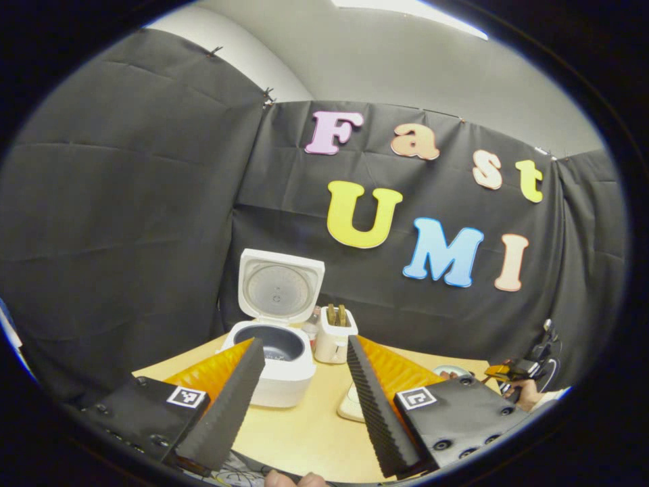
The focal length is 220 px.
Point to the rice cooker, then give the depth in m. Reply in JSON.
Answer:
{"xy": [274, 365], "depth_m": 0.420}

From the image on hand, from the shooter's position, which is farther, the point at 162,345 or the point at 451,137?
the point at 451,137

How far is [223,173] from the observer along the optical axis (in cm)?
106.8

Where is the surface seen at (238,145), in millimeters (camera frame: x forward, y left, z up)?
(1138, 515, 699)

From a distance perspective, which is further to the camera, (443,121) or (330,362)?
(443,121)

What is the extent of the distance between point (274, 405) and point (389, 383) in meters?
0.560

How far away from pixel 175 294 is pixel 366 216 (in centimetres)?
104.6

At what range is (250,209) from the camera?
3.929 feet

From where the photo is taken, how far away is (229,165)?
1101 mm

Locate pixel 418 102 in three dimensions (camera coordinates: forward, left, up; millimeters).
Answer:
(2189, -1365, 2225)

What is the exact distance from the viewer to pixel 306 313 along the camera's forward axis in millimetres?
698

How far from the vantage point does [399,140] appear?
39.36 inches

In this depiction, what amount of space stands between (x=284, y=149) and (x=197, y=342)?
140.9 cm

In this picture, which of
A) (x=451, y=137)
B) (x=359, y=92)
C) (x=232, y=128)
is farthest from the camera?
(x=359, y=92)

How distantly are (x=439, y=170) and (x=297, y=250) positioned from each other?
2.886 ft

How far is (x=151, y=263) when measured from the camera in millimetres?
712

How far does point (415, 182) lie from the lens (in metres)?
0.969

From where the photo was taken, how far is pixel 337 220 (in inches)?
41.93
